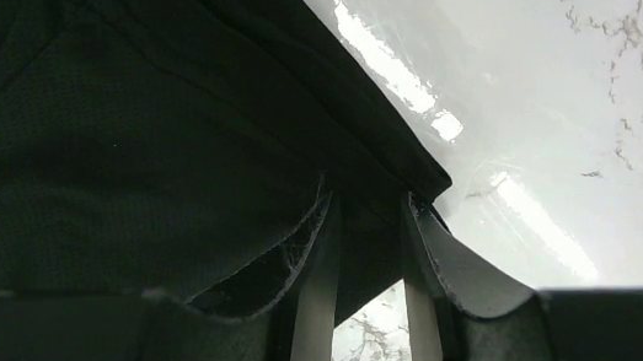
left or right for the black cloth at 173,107 Left.
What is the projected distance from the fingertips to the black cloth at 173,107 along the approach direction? ~12 millimeters.
